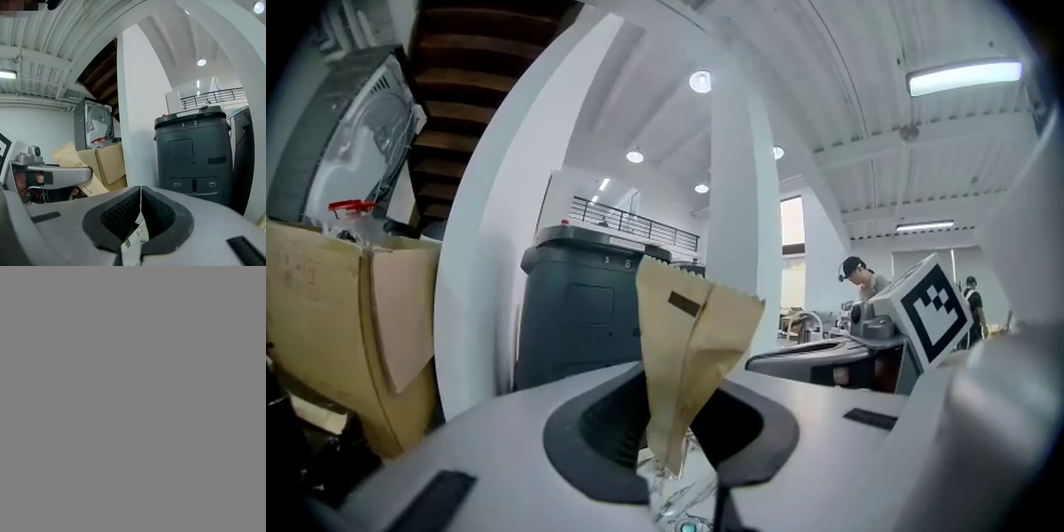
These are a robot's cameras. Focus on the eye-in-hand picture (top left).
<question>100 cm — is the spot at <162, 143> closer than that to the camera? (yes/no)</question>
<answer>Yes</answer>
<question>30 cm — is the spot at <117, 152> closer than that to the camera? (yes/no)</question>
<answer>No</answer>
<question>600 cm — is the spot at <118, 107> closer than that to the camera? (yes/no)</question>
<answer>Yes</answer>
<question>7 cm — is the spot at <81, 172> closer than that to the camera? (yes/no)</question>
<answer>No</answer>
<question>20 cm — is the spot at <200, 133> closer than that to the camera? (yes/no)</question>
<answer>No</answer>
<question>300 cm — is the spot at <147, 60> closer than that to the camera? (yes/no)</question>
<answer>Yes</answer>
